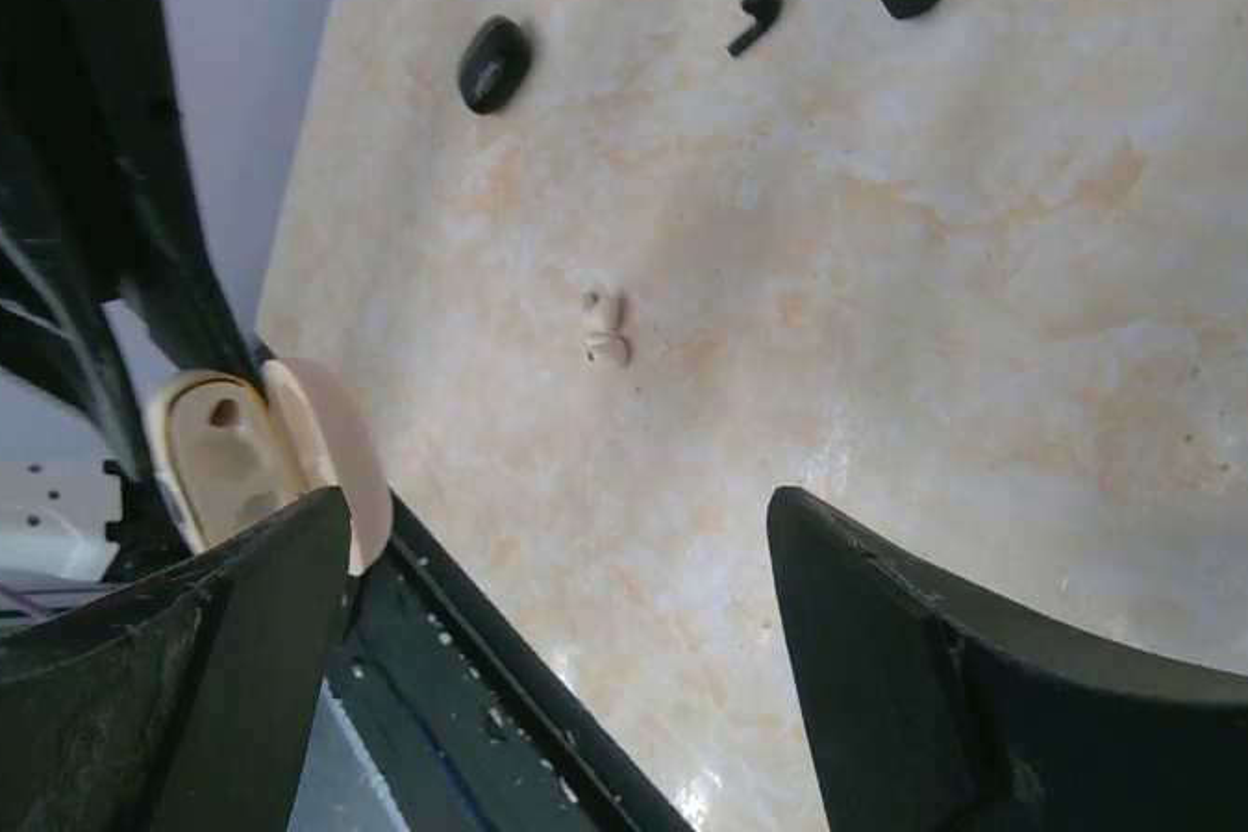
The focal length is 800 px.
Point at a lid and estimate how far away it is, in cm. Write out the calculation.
Pixel: (334, 445)
Opposite edges: (292, 357), (382, 553)
Size in pixels = √((382 - 292)² + (553 - 357)²) = 216 px
Real size ≈ 4.8 cm
Depth = focal length · real size / size in pixels = 800 · 4.8 / 216 = 17.8 cm
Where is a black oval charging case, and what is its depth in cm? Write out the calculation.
Pixel: (495, 63)
Opposite edges: (469, 107), (517, 26)
Size in pixels = √((517 - 469)² + (107 - 26)²) = 94 px
Real size ≈ 5.3 cm
Depth = focal length · real size / size in pixels = 800 · 5.3 / 94 = 45.1 cm
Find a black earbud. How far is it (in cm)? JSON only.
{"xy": [763, 10], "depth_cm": 32.8}
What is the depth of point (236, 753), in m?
0.097
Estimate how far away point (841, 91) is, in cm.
30.6
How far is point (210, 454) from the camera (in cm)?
16.8
